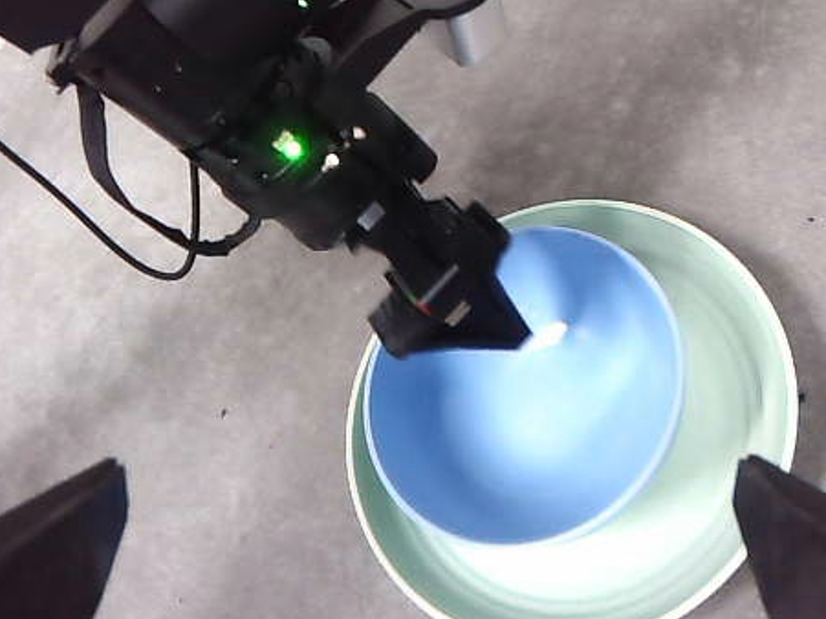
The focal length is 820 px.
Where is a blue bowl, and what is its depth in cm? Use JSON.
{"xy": [499, 447], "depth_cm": 37.0}
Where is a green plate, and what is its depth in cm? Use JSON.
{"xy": [601, 590], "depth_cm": 33.4}
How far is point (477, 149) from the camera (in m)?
0.467
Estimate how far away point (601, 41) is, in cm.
46.2
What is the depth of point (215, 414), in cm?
46.6
